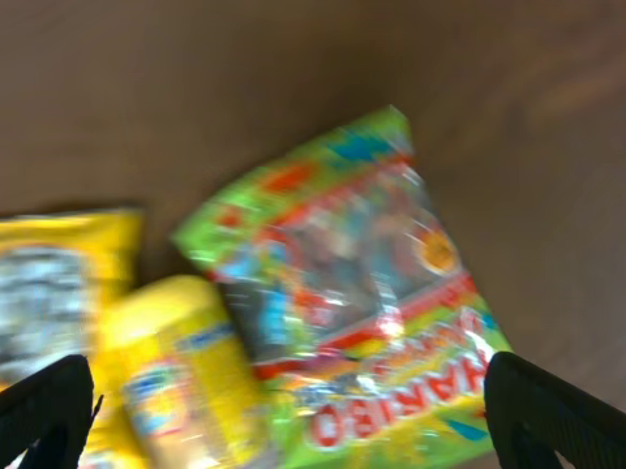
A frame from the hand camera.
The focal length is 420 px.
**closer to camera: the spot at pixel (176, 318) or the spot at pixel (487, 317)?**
spot at pixel (176, 318)

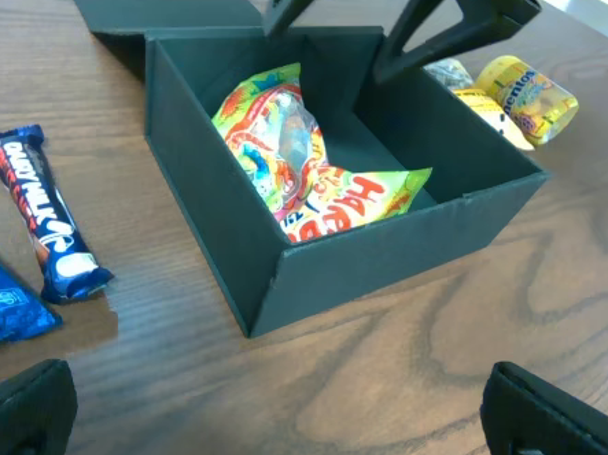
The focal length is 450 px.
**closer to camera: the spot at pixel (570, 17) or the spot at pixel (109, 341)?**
spot at pixel (109, 341)

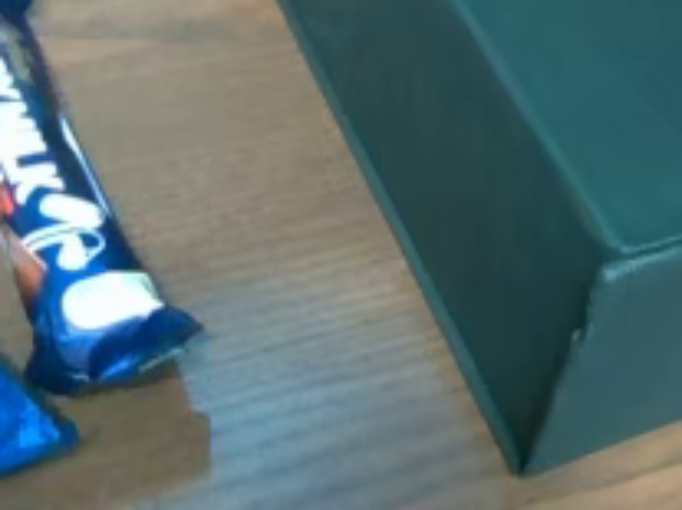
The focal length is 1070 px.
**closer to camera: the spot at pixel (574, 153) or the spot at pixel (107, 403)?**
spot at pixel (107, 403)

